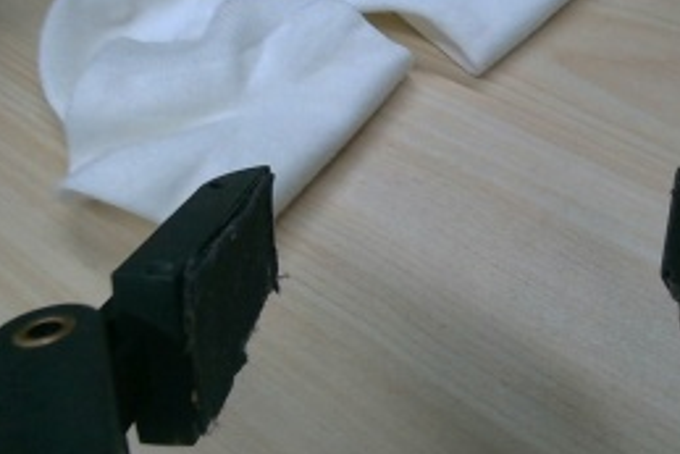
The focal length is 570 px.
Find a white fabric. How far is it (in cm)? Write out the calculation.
Position in the image: (213, 80)
Edges: (45, 94), (389, 94)
Size in pixels = 389 - 45 = 344 px
Real size ~ 10.4 cm
Depth = focal length * real size / size in pixels = 570 * 10.4 / 344 = 17.2 cm
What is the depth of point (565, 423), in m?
0.123
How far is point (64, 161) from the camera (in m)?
0.168
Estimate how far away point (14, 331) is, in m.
0.061
